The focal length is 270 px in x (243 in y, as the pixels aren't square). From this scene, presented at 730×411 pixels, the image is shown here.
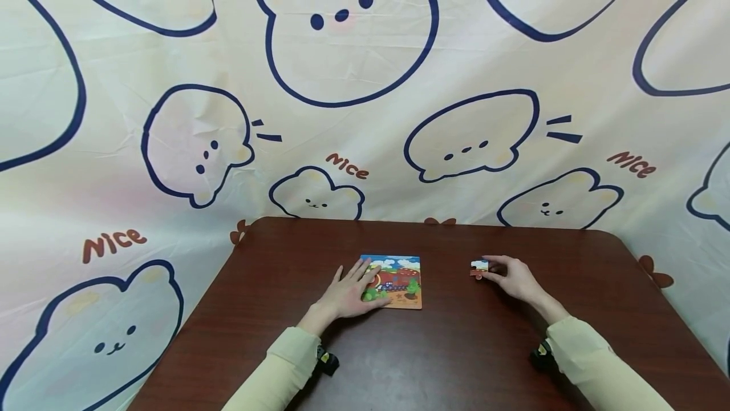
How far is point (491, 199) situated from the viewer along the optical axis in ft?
2.281

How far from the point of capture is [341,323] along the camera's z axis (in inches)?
21.91

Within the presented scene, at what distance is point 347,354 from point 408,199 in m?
0.414

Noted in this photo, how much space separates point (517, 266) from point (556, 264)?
6.23 inches

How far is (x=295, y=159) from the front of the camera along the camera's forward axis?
0.638 m

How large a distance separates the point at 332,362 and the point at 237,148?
53.5 cm

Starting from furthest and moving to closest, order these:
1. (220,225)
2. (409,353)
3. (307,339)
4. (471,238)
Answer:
(471,238) > (220,225) > (409,353) > (307,339)

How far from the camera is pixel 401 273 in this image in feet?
2.091

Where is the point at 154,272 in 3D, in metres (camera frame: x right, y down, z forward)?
(-0.372, 0.126, 0.467)

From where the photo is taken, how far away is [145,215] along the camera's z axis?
0.451 metres

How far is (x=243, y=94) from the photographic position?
21.32 inches

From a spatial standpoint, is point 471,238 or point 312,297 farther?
point 471,238

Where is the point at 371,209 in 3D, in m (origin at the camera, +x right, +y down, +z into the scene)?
(0.000, 0.009, 0.748)

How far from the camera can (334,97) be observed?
505mm

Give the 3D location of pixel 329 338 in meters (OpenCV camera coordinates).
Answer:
(-0.084, 0.291, 0.540)

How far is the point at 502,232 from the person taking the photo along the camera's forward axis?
0.740m

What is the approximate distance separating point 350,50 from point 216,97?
0.294 meters

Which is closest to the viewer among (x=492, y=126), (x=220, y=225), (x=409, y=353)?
(x=409, y=353)

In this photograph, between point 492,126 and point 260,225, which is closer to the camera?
point 492,126

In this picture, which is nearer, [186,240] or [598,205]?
[186,240]

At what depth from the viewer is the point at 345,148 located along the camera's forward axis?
598 mm

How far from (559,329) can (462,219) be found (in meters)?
0.367

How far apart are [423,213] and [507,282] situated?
0.946 feet
